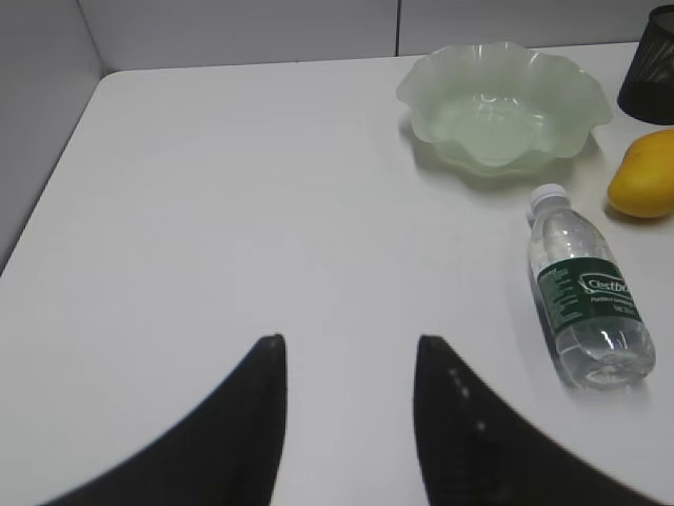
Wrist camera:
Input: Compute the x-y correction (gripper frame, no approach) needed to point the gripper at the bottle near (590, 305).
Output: right 171 millimeters and down 100 millimeters
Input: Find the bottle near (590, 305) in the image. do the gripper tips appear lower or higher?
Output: lower
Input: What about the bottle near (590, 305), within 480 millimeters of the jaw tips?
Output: yes
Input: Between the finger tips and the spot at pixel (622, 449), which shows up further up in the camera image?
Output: the finger tips
